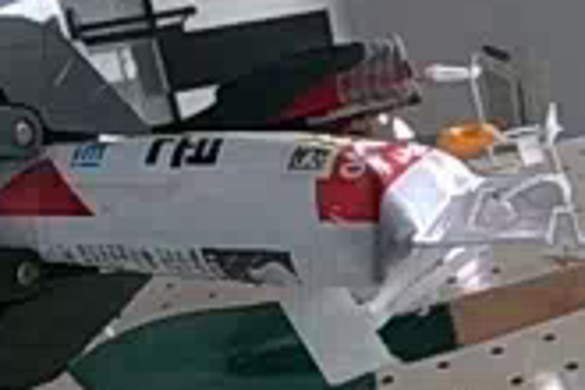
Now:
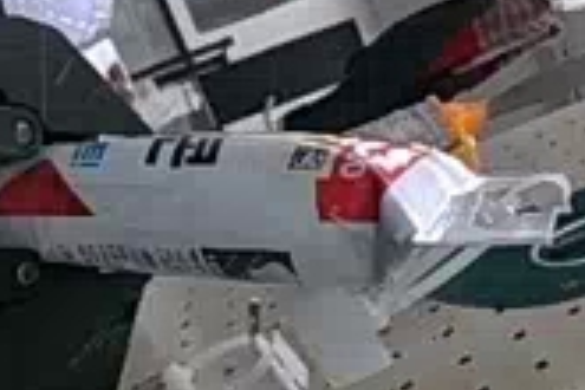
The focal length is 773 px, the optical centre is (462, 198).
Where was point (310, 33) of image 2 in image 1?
[280, 16]
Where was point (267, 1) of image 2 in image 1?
out of view
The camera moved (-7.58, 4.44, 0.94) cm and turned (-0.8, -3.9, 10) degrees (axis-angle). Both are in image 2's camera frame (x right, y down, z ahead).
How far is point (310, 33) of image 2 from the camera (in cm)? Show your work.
In image 1: (280, 16)
Lens distortion: small
Without the rotation = (280, 16) rotated by (0.8, 3.9, -10) degrees = (305, 37)
Disparity in x = 305 - 310 = -5 px, too small to triangulate
Depth: about 835.1 cm
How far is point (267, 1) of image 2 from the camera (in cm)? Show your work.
In image 1: out of view, so can't triangulate
Depth: about 829.0 cm
